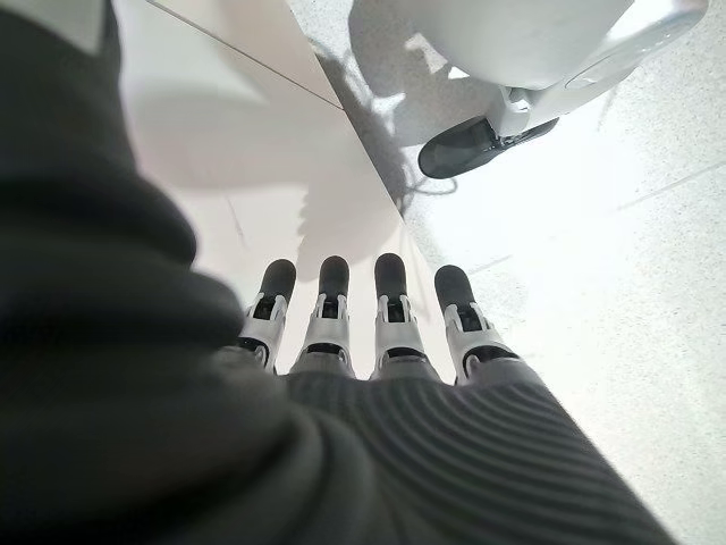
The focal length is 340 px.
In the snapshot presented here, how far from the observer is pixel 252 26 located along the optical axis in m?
0.30

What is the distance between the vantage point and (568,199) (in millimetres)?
460

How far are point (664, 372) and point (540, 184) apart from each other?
316 millimetres

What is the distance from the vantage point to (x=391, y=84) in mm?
499

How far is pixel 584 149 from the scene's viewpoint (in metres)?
0.44

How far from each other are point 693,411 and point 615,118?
0.42 meters

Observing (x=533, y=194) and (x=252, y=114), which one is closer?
(x=252, y=114)

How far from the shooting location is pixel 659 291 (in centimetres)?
44.8

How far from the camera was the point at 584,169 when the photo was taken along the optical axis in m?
0.45

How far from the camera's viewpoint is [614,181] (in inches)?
17.29

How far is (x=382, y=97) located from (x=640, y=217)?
386 mm

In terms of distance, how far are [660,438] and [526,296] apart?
0.920ft

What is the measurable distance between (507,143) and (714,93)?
9.32 inches

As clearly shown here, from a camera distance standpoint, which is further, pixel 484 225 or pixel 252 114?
pixel 484 225

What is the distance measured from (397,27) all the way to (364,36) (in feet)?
0.16

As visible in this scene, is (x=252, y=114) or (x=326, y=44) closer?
(x=252, y=114)

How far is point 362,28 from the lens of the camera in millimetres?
493

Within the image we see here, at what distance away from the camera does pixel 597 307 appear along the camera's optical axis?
0.47 meters

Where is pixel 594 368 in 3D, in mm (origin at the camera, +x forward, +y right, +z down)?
(491, 382, 138)

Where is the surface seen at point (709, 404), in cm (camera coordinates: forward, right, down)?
(45.2, 52.4, 18.3)

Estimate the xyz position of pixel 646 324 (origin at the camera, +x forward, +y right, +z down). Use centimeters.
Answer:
(46.0, 43.1, 6.9)
